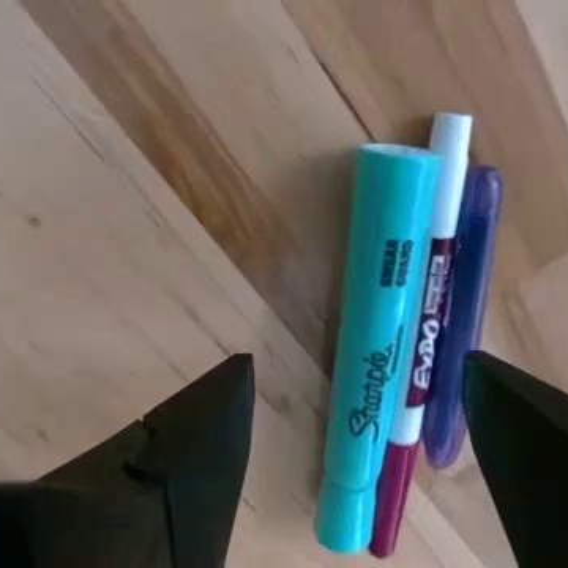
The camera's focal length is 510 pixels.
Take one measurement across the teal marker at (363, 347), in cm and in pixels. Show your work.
Physical span: about 1.8 cm
Endpoints: (337, 345), (410, 353)
Span in the image = sqrt((410 - 337)^2 + (353 - 345)^2) = 73 px
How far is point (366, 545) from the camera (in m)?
0.15
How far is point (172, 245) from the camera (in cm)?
12.3
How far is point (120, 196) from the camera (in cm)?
11.7
